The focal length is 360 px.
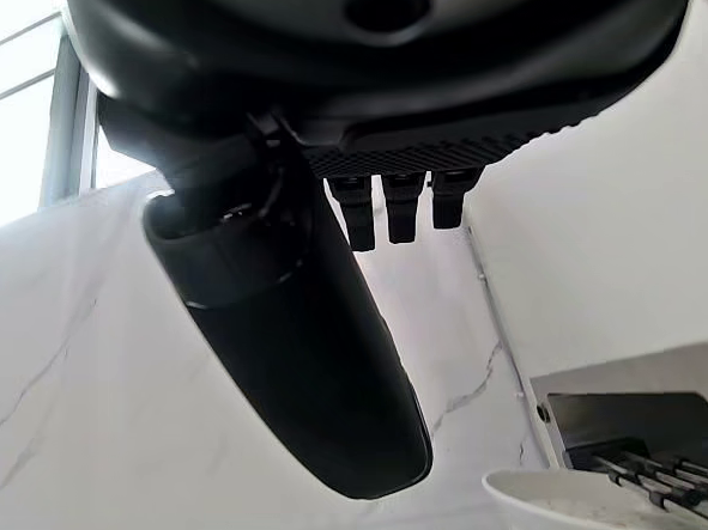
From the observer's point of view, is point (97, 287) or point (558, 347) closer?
point (558, 347)

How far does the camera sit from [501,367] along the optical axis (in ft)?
1.894

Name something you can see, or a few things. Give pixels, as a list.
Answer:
- plate (598, 516)

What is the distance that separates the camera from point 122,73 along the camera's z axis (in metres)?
0.050

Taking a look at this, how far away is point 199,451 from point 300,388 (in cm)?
73.0

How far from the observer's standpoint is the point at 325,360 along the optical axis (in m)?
0.076

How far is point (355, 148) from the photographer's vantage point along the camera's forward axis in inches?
2.58

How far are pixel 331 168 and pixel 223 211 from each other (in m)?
0.025

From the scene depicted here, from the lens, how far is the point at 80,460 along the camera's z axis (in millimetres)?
743

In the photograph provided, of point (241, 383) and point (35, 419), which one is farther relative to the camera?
point (35, 419)

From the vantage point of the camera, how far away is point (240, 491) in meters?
0.625

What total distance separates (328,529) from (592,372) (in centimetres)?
51.0

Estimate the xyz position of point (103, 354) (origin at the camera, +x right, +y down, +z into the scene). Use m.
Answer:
(-0.565, 0.203, 0.813)

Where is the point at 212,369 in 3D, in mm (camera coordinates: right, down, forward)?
(-283, 209, 718)

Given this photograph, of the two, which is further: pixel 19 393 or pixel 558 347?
pixel 19 393

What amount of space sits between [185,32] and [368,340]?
0.062m

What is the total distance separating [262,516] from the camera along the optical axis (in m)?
0.602

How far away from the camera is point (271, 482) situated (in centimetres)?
61.5
